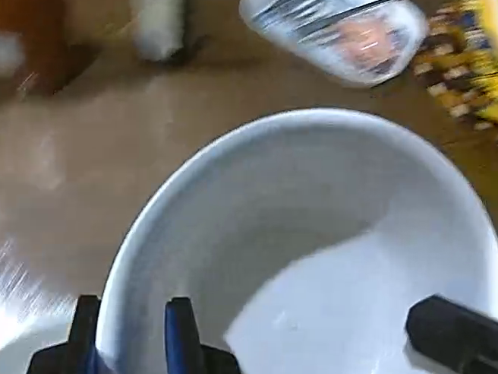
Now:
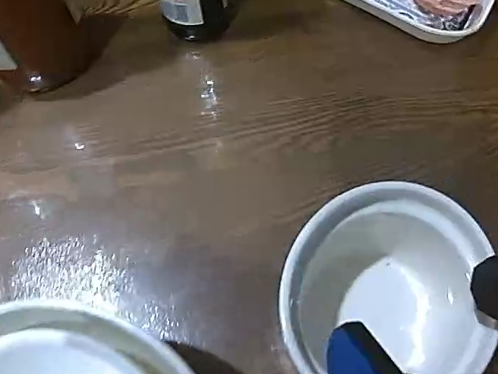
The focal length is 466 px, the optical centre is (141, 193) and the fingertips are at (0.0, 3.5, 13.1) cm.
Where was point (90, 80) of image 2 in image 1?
[71, 92]
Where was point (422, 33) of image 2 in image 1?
[347, 78]
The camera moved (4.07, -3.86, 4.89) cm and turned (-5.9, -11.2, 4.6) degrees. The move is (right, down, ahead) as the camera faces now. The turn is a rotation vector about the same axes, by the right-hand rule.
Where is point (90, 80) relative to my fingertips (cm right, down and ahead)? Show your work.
Same point in image 1: (71, 92)
Lens distortion: small
Corrected for the turn = (71, 92) rotated by (5.9, 11.2, -4.6) degrees = (152, 44)
Parallax in x = 152 - 90 = 62 px
Pixels from centre = 152 - 141 = 11 px
Depth = (focal length * move right - pixels from centre * move ahead) / parallax = (466 * 4.07 - 11 * 4.89) / 62 = (1896.62 - 53.79) / 62 = 1842.83 / 62 = 29.7 cm
Right of the camera ~ -3.3 cm
Down from the camera ~ -7.4 cm
Offset = (right, down, depth) - fingertips = (-3.3, -7.4, 29.7) - (0.0, 3.5, 13.1) = (-3.3, -10.9, 16.6) cm
Between the fingers? no
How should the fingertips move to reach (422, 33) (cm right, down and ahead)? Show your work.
Same point in image 1: (347, 78)
Lens distortion: too large to triangulate
Depth by eye ~ 23.2 cm
Right of the camera ~ 17.0 cm
Down from the camera ~ -9.7 cm
Offset = (right, down, depth) - fingertips = (17.0, -9.7, 23.2) - (0.0, 3.5, 13.1) = (17.0, -13.2, 10.1) cm
Between the fingers? no
